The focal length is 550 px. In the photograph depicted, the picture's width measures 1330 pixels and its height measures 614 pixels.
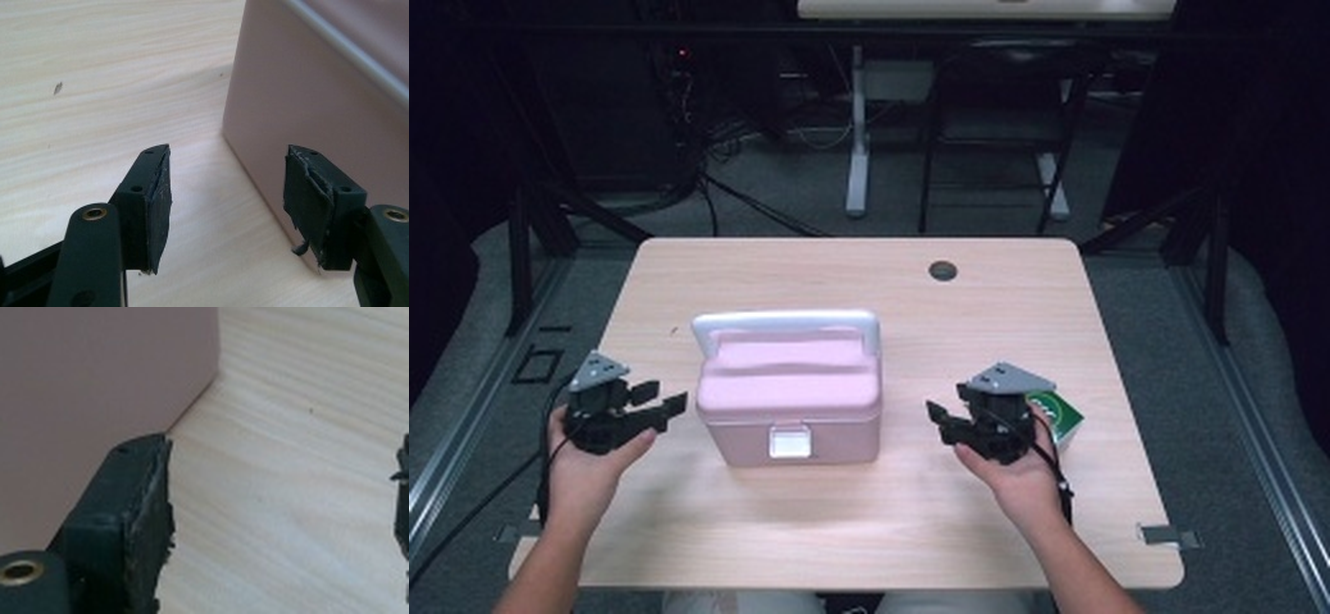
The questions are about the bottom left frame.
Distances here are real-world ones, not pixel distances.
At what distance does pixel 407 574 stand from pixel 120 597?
0.144m

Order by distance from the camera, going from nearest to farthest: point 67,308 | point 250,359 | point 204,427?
point 67,308 → point 204,427 → point 250,359

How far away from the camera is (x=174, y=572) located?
199 mm

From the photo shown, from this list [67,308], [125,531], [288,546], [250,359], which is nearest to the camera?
[125,531]

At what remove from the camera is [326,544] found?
201 millimetres

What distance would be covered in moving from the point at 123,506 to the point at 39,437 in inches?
4.02

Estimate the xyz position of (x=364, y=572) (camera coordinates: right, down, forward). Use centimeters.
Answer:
(5.7, 3.9, 19.3)

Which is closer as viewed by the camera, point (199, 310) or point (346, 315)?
point (199, 310)

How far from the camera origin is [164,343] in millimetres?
208

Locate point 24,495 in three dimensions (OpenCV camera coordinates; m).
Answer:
(-0.056, 0.011, 0.176)

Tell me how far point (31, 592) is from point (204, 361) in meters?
0.185

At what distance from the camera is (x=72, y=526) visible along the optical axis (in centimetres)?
7.4

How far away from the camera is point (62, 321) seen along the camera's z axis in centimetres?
15.9

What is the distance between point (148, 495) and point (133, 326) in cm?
11.8

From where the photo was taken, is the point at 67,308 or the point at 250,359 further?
the point at 250,359

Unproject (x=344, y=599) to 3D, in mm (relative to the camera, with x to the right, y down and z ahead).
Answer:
(48, 48, 188)

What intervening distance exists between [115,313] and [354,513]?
0.113 m

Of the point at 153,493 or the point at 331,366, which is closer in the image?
the point at 153,493

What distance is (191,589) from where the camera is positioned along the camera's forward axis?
19.5 cm

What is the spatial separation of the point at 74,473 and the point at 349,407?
0.398 ft

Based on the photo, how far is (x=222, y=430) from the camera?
0.782 ft

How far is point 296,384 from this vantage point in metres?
0.251

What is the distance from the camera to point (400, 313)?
275mm
